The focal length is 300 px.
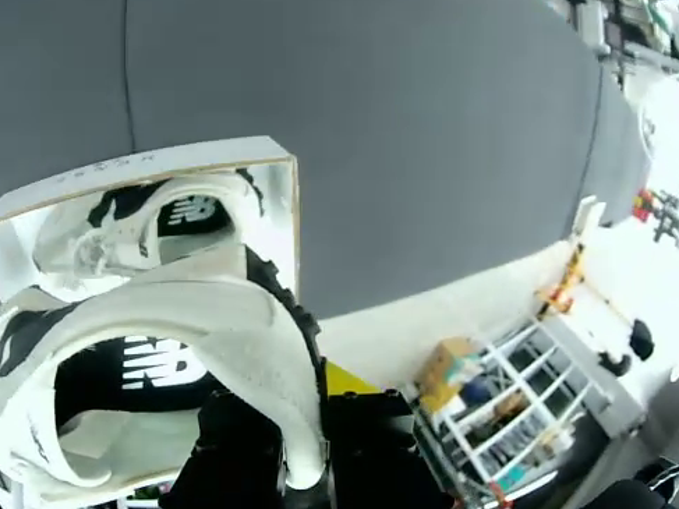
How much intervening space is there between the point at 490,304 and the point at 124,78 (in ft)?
10.324

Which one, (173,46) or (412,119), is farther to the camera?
(412,119)

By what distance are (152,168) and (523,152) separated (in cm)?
66.2

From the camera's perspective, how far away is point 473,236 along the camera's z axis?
58.2 cm

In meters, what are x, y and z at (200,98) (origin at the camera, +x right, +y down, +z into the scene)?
(-0.145, -0.169, 0.257)

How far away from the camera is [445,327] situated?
8.235 feet

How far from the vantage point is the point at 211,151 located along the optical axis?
0.257m

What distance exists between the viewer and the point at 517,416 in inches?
97.05

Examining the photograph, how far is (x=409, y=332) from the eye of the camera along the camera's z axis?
2284 mm

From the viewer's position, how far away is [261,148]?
0.877ft

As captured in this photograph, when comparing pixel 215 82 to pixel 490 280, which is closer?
pixel 215 82

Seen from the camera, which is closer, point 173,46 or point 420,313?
point 173,46

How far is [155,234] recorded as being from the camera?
0.711 feet

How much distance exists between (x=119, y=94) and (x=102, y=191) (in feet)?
0.410

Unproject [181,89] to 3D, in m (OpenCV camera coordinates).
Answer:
(-0.162, -0.176, 0.243)

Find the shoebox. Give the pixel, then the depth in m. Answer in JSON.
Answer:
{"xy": [266, 191], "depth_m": 0.264}

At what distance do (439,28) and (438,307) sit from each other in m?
2.195

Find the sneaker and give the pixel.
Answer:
(141, 345)

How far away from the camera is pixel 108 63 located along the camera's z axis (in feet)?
0.607
